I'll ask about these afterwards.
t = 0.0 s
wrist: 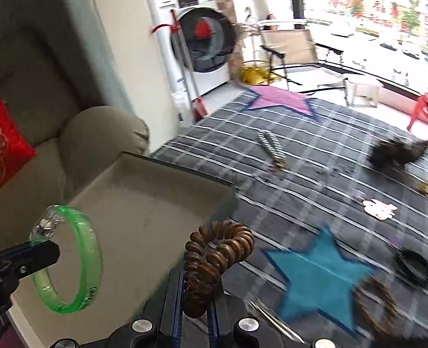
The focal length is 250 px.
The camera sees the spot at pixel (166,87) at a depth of 125 cm.
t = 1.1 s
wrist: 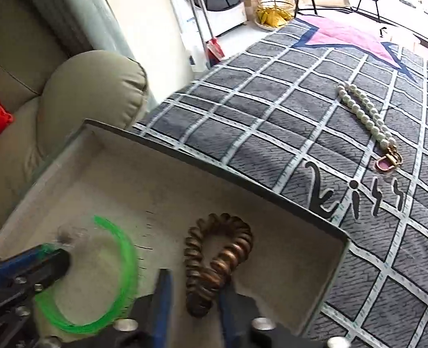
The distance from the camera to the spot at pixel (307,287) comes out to 11 cm.
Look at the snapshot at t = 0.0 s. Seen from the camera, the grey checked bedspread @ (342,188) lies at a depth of 32 cm.
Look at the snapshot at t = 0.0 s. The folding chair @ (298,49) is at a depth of 150 cm.
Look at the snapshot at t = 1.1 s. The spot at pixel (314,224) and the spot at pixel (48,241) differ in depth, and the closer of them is the spot at pixel (314,224).
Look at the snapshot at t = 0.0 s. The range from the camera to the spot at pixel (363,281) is 21 cm.
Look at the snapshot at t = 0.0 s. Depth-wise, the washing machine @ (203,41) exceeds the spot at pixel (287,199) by 132 cm.
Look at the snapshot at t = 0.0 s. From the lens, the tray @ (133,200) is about 34 cm away.
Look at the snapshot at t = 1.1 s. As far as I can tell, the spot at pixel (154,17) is 84 cm from the camera.
